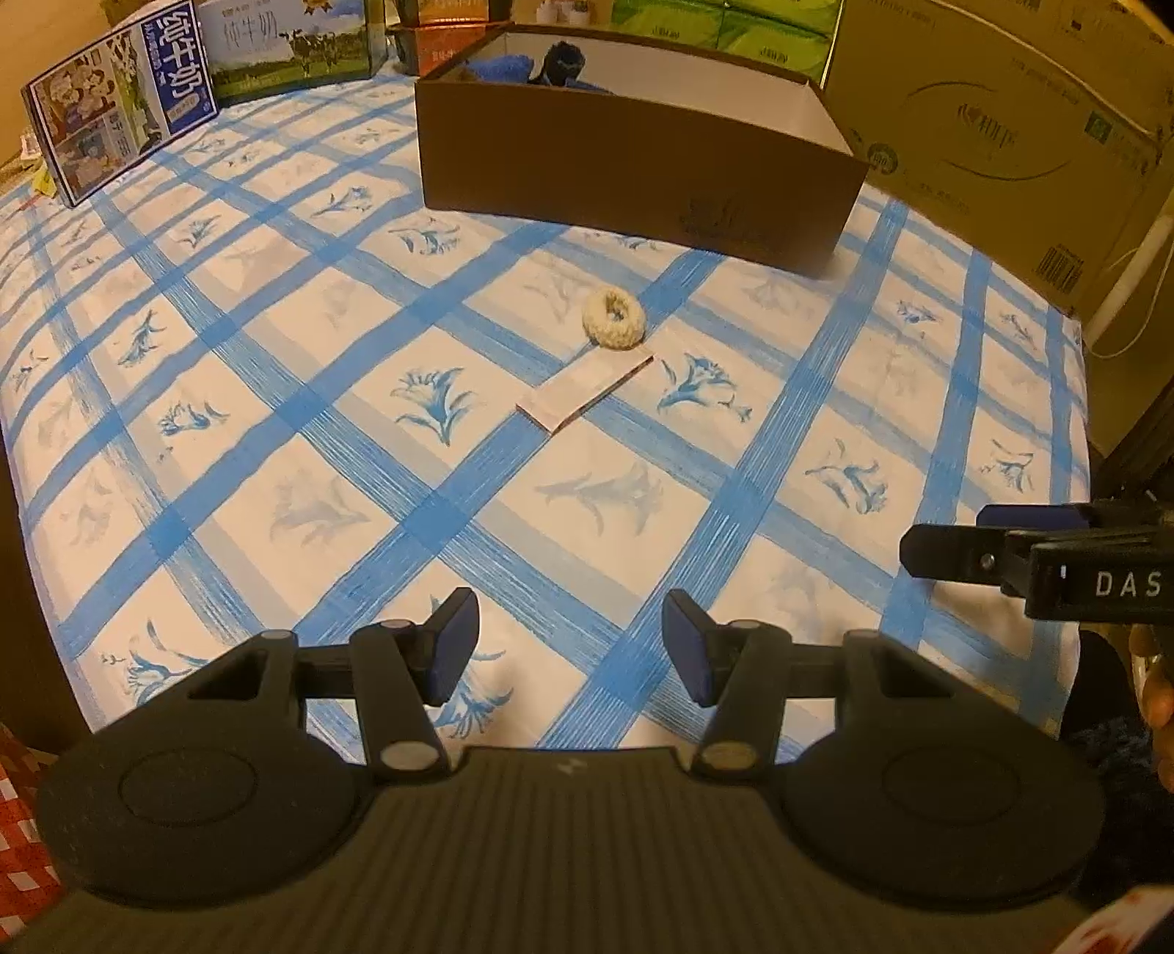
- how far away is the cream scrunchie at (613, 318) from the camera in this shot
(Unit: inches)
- Maybe 13.8 inches.
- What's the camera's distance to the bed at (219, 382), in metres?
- Roughly 0.305 metres.
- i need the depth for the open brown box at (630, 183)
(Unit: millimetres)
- Looks like 372 millimetres.
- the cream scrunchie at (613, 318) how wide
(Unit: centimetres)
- Just about 4.1 centimetres.
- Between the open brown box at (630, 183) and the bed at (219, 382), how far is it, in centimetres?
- 32.5 centimetres
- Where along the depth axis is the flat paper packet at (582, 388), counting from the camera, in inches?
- Around 12.4 inches.
